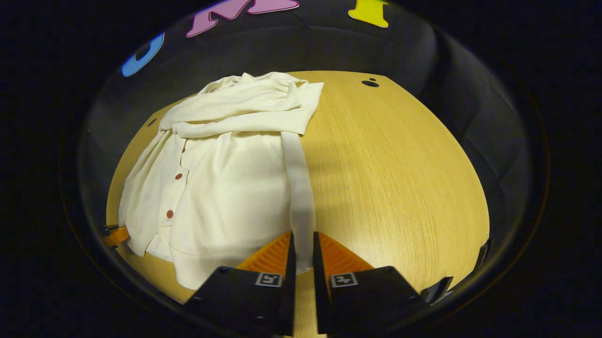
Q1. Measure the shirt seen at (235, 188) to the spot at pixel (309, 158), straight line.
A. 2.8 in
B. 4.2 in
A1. B

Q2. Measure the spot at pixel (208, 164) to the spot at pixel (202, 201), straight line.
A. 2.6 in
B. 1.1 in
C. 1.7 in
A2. A

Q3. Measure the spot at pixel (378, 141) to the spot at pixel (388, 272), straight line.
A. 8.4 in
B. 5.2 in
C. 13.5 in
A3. A

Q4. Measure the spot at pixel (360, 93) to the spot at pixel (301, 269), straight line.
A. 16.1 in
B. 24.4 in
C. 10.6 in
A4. A

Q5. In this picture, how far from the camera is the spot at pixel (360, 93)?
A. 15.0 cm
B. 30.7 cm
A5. B

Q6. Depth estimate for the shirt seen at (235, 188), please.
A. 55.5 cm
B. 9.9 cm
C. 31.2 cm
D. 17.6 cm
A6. D

